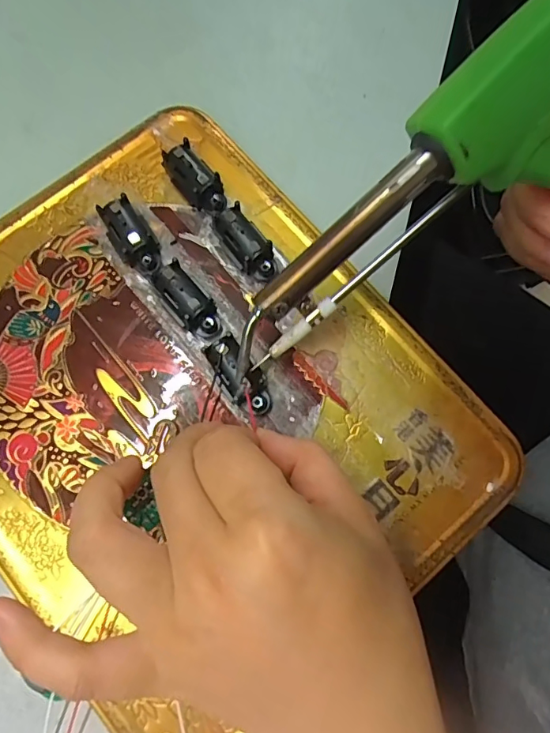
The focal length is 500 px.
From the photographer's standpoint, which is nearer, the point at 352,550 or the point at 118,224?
the point at 352,550

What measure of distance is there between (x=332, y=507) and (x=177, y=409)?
0.264 feet

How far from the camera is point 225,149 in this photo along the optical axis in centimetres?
23.9

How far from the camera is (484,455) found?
8.17 inches

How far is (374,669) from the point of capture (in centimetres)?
13.4

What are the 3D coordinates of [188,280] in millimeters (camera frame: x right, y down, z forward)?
(-37, -37, 214)

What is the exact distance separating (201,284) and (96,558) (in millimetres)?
124

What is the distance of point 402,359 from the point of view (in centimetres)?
21.7

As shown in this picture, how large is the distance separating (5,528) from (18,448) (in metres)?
0.03

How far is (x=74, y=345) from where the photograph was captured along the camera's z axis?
0.701ft

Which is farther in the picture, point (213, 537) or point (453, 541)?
point (453, 541)

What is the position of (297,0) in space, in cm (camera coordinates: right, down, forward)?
(1.3, -20.8, 28.2)

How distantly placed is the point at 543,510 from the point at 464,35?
31.5cm

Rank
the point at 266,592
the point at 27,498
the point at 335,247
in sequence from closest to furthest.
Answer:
the point at 266,592 → the point at 335,247 → the point at 27,498

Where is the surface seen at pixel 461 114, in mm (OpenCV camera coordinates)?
(59, -80, 157)

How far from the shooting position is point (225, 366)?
201 millimetres

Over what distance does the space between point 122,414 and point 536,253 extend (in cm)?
18.8

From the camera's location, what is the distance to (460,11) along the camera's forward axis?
31.7cm

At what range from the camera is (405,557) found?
0.20 m

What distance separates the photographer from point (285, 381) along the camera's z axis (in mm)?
212

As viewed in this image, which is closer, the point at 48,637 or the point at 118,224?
the point at 48,637

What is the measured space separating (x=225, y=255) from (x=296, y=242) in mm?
33

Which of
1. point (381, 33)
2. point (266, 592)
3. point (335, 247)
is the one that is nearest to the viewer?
point (266, 592)
